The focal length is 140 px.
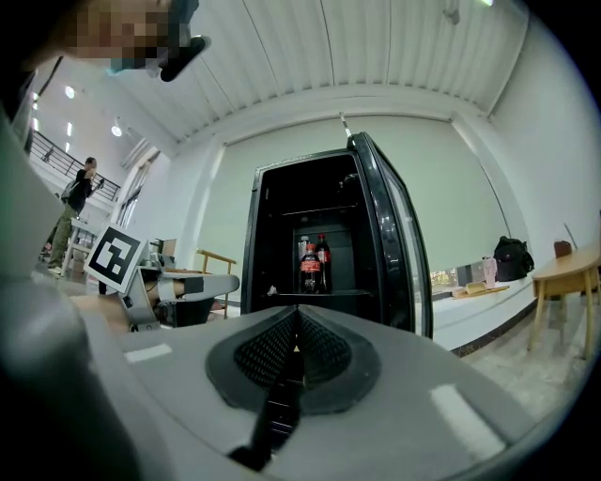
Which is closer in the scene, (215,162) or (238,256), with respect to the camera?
(238,256)

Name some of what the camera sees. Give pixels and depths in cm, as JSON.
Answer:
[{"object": "dark bottle", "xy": [324, 260], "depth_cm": 57.1}]

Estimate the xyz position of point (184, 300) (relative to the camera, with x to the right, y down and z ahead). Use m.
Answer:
(-0.126, 0.073, 0.125)

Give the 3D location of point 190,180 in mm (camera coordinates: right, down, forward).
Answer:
(-1387, -701, 1513)

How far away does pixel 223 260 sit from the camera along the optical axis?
0.924 meters

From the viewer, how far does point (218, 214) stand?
4.781 ft

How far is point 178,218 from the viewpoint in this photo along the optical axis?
4.394 feet

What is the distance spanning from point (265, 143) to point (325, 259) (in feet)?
5.888

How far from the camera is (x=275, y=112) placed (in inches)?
61.23

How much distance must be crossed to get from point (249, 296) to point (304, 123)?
2113mm

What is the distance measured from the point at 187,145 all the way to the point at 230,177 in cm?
145.5

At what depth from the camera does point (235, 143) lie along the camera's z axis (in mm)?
1870

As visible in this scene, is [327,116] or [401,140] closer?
[401,140]

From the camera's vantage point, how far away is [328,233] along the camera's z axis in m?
0.679

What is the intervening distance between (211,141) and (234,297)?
2.189 meters

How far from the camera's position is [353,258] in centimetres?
60.7

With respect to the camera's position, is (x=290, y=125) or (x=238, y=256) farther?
(x=290, y=125)

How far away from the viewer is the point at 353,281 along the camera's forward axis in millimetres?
574
